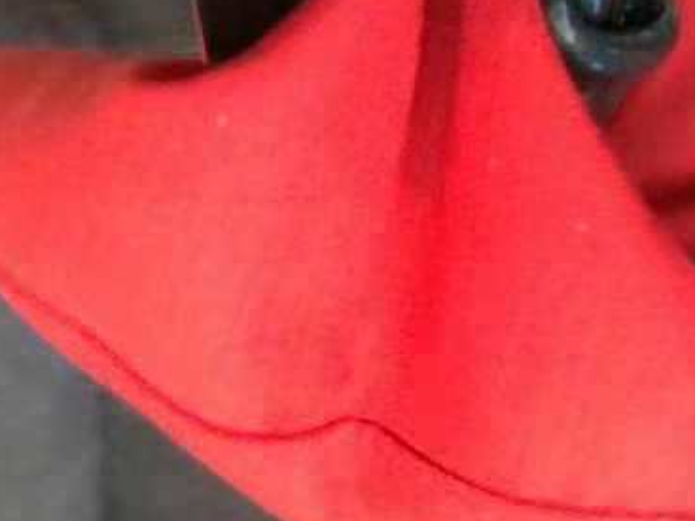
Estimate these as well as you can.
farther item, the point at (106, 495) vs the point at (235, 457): point at (106, 495)
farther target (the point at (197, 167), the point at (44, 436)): point at (44, 436)
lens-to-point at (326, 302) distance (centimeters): 6.5
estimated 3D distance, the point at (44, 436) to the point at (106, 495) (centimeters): 12.7
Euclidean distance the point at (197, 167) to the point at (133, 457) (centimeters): 45.0
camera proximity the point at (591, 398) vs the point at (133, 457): point at (591, 398)
